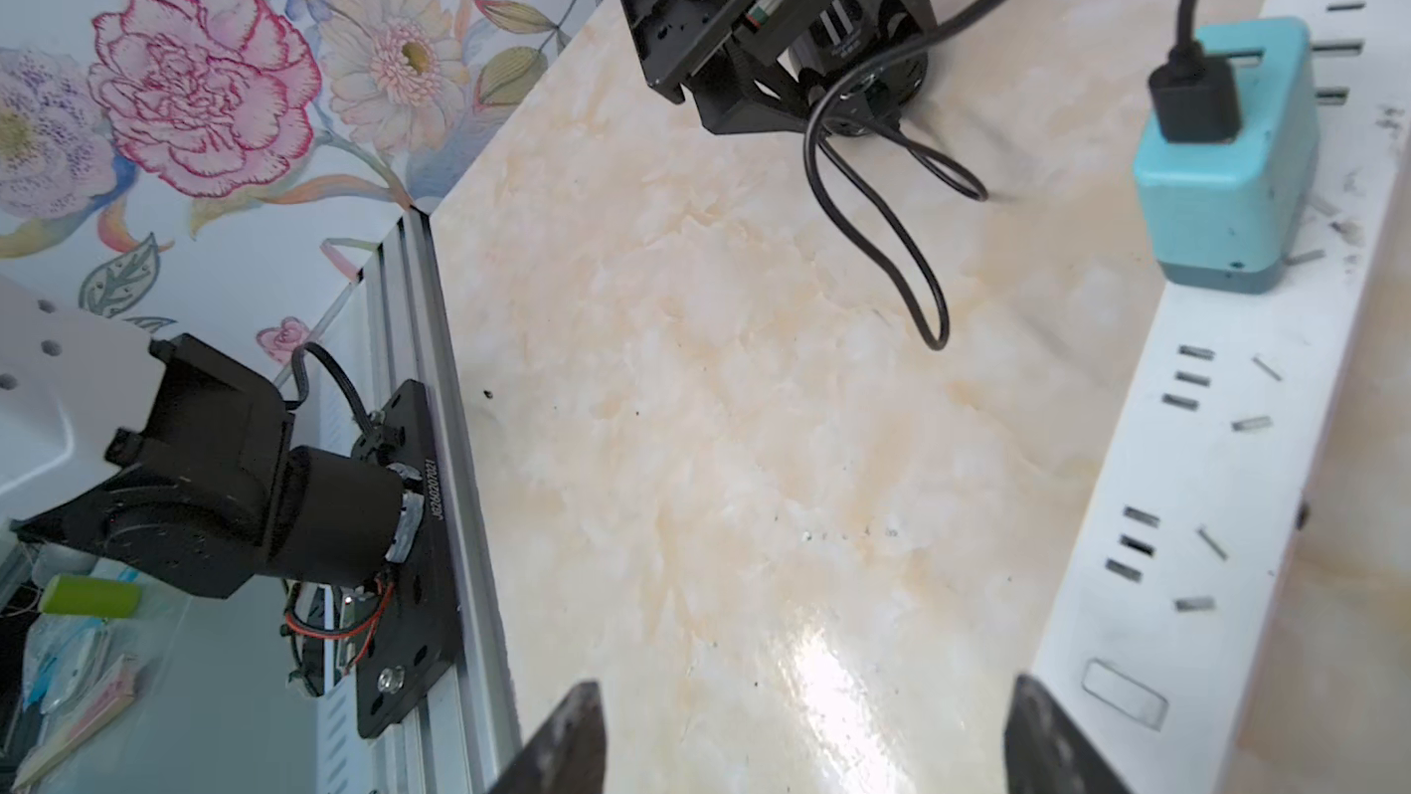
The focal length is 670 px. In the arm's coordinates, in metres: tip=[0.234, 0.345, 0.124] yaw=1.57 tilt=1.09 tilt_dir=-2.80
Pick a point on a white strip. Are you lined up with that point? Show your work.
White strip: at (1216, 448)
Spot straight below the gripper: (1031, 745)
Offset right in the picture ≈ 0.060 m
Offset up in the picture ≈ 0.056 m
Picture right, in the arm's axes = (cos(yaw), sin(yaw)) = (cos(1.57), sin(1.57)) = (0.001, 1.000)
Picture up, in the arm's axes = (-sin(yaw), cos(yaw)) = (-1.000, 0.001)
Move = offset right × picture right + offset up × picture up = 0.060 × (0.001, 1.000) + 0.056 × (-1.000, 0.001) = (-0.056, 0.060) m
Goal = tip + move = (0.234, 0.345) + (-0.056, 0.060) = (0.178, 0.405) m
Distance to move = √((-0.056)² + 0.060²) = 0.082 m
Lined up (within 0.02 m)? 0.082 ≥ 0.02, so no
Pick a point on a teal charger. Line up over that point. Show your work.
Teal charger: at (1226, 189)
Spot straight below the gripper: (1031, 745)
Offset right in the picture ≈ 0.075 m
Offset up in the picture ≈ 0.091 m
Picture right, in the arm's axes = (cos(yaw), sin(yaw)) = (cos(1.57), sin(1.57)) = (0.001, 1.000)
Picture up, in the arm's axes = (-sin(yaw), cos(yaw)) = (-1.000, 0.001)
Move = offset right × picture right + offset up × picture up = 0.075 × (0.001, 1.000) + 0.091 × (-1.000, 0.001) = (-0.091, 0.075) m
Goal = tip + move = (0.234, 0.345) + (-0.091, 0.075) = (0.143, 0.420) m
Distance to move = √((-0.091)² + 0.075²) = 0.118 m
Lined up to begin with (within 0.02 m)? 0.118 ≥ 0.02, so no
